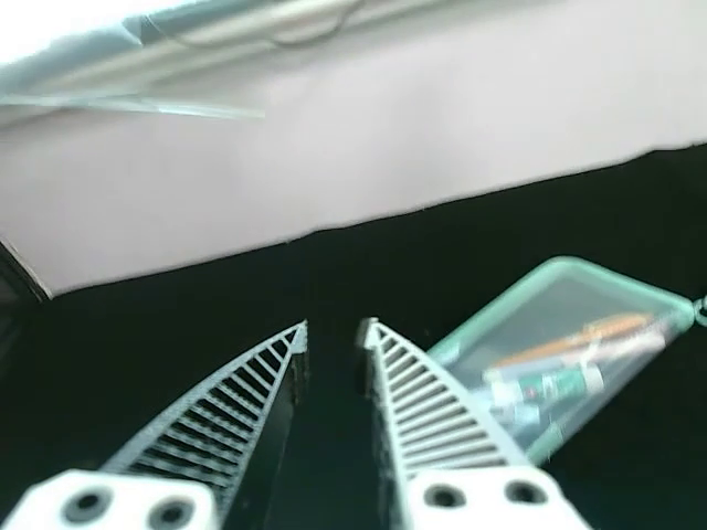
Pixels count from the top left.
Is the spot at pixel x=107, y=322 farther from the camera than the spot at pixel x=628, y=314? (Y/N)
Y.
Is the spot at pixel x=549, y=70 farther from the camera than the spot at pixel x=183, y=24? (Y/N)
Y.
Tell me how far into the scene the spot at pixel x=257, y=84 sits, measured from the camera. [cm] Round it.
52
What's the distance to the spot at pixel x=296, y=283 from the camera position (cm)? Round it.
51
distance camera the spot at pixel x=331, y=39
[cm] Round it.
49
